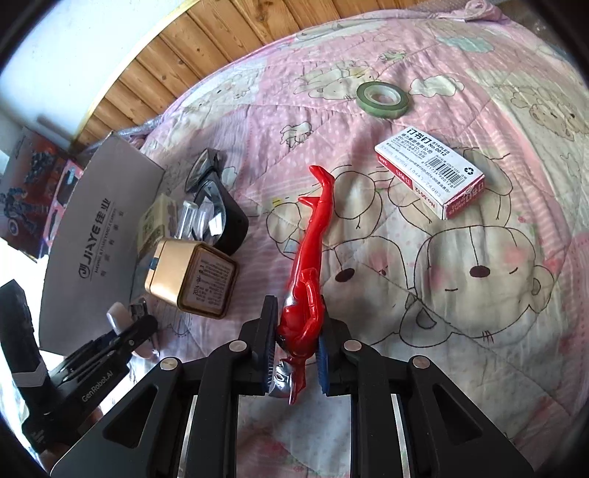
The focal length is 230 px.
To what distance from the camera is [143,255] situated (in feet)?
0.676

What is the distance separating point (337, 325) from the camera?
0.303ft

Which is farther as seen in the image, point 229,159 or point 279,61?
point 279,61

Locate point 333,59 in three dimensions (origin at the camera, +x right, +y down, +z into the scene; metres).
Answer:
(0.062, -0.269, 0.246)

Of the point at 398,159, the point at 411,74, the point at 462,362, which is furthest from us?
the point at 411,74

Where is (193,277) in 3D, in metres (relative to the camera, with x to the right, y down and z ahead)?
(-0.062, 0.021, 0.134)

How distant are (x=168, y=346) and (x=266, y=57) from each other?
0.526 metres

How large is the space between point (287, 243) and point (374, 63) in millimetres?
253

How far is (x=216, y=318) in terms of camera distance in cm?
15.3

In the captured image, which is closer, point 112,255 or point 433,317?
point 433,317

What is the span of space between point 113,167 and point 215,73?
1.172 ft

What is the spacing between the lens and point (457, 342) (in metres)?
0.087

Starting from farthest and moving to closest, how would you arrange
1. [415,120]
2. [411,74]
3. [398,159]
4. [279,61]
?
[279,61], [411,74], [415,120], [398,159]

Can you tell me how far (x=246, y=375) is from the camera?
6.5 centimetres

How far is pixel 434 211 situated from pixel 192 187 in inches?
8.27

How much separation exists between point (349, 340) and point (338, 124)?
179mm

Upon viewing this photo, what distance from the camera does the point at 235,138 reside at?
25.2 centimetres

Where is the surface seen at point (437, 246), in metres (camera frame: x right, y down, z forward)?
(0.083, 0.001, 0.110)

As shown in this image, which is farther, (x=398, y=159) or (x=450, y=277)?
(x=398, y=159)

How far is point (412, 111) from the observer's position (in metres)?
0.152

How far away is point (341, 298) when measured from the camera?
0.414ft

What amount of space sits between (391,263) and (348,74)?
0.237m

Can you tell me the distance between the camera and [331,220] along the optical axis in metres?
0.150
